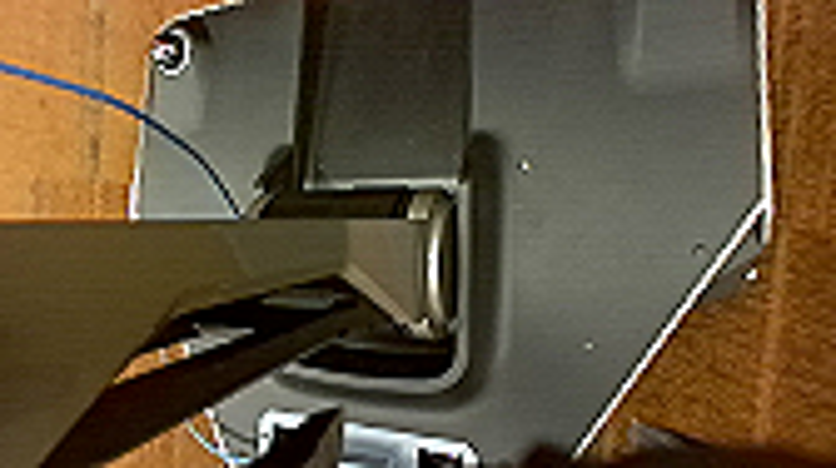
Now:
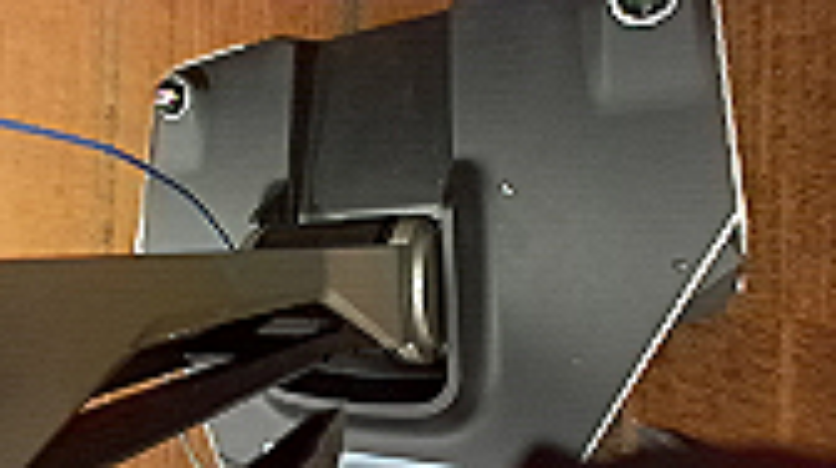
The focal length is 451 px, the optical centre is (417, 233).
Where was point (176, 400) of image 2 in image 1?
[198, 379]
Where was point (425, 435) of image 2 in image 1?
[432, 410]
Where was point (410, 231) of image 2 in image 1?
[427, 206]
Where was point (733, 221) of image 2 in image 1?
[758, 209]
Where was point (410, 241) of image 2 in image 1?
[428, 216]
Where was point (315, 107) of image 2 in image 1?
[325, 68]
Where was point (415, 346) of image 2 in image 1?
[429, 321]
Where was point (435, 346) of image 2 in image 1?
[445, 321]
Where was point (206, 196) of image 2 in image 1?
[211, 157]
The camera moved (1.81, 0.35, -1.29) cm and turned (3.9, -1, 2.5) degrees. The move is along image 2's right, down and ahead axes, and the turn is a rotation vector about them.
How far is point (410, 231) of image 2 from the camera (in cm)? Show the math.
In image 1: (427, 206)
Lens distortion: small
Corrected for the turn = (427, 206) rotated by (-3.9, 1, -2.5) degrees = (434, 236)
Disparity in x = 434 − 410 = 24 px
Pixels from centre = 434 − 417 = 17 px
Depth = (focal length × move right − pixels from centre × move ahead) ÷ disparity = (451 × 1.81 − 17 × (-1.29)) ÷ 24 = (816.31 − (-21.93)) ÷ 24 = 838.24 ÷ 24 = 34.9 cm
